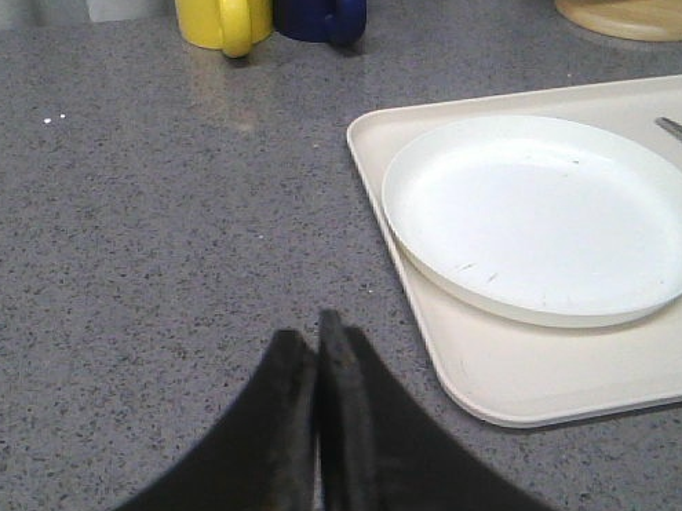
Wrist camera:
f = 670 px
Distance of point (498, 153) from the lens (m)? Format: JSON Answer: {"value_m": 0.464}
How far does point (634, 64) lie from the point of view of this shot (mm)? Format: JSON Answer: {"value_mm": 572}
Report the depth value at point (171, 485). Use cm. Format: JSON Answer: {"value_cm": 7.3}
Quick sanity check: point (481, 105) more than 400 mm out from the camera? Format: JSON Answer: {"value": true}
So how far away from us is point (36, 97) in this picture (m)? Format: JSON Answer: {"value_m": 0.535}
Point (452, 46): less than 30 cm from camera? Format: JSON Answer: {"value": false}
